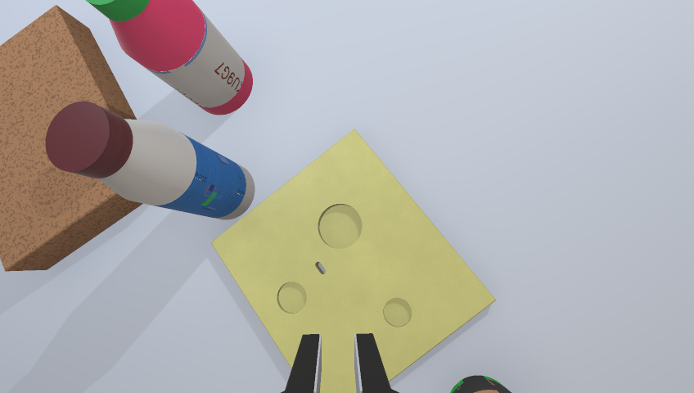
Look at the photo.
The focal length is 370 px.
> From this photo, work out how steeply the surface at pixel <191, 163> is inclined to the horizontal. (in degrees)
90
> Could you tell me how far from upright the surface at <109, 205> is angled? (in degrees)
1
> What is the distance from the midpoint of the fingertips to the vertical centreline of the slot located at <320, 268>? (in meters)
0.042
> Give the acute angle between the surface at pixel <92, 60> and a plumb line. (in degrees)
0
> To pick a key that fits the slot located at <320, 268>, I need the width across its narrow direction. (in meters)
0.004
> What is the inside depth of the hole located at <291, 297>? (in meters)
0.003
